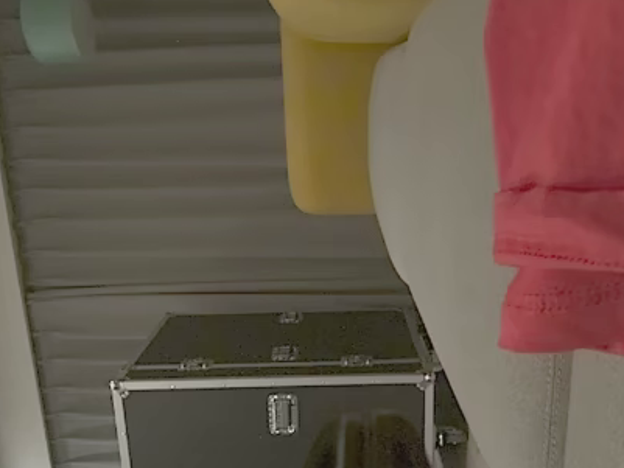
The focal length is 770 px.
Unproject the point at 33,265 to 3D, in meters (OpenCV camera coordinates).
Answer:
(-1.353, 0.163, 3.854)

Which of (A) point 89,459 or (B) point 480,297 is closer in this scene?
(B) point 480,297

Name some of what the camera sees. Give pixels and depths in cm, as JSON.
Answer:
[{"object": "dark flight case", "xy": [273, 426], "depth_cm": 273.7}]

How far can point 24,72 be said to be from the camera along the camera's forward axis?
12.214 feet

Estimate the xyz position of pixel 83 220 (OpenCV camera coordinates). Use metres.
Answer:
(-1.087, -0.053, 3.806)

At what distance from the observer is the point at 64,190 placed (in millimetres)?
3787

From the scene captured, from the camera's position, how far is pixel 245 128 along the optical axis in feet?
12.095

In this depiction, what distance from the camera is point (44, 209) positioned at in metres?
3.810

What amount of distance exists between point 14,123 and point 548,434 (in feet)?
11.801

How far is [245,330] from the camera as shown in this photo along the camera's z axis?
3.299 meters

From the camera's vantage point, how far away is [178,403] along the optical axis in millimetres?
2733

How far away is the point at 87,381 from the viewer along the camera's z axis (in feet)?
12.898

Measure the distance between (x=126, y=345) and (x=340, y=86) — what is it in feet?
6.065

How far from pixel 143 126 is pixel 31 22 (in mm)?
719

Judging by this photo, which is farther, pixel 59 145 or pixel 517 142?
pixel 59 145

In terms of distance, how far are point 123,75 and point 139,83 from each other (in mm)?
76

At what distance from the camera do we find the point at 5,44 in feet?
12.155
